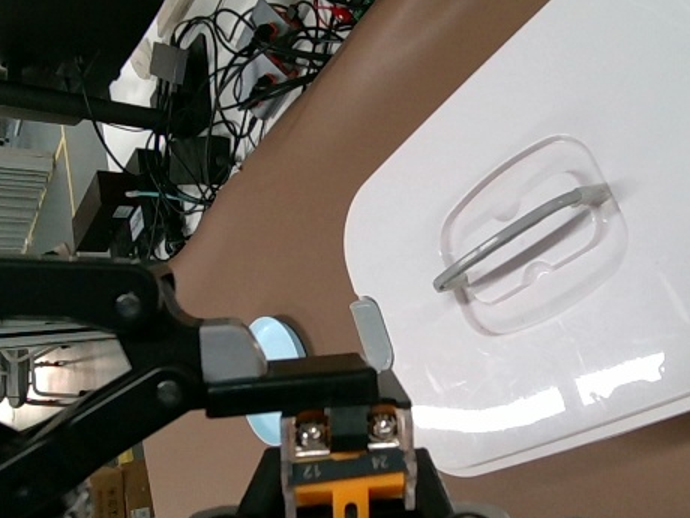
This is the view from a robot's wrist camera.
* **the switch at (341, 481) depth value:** 12.5cm.
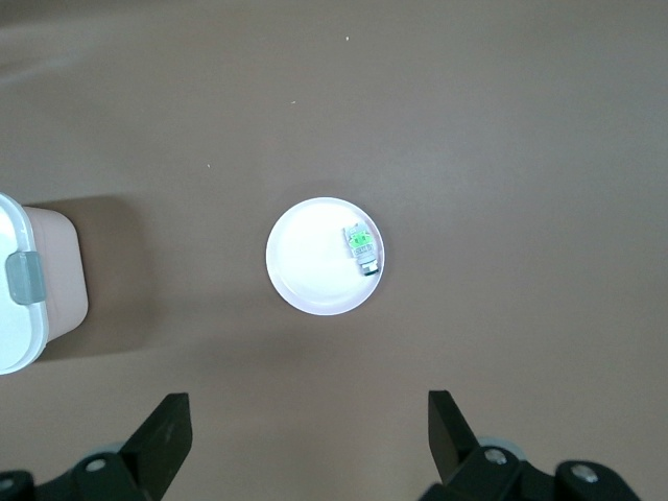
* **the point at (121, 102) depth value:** 63.6cm.
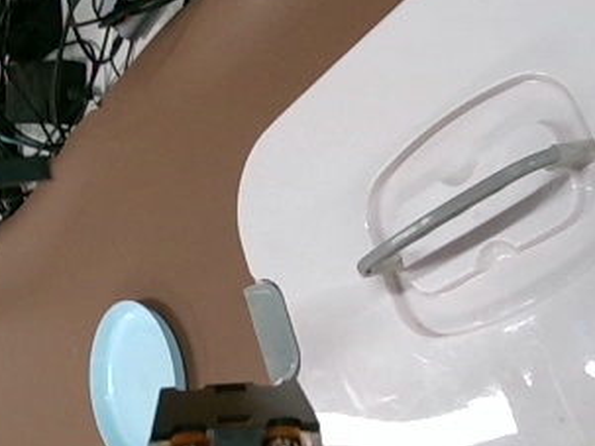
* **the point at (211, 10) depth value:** 75.5cm.
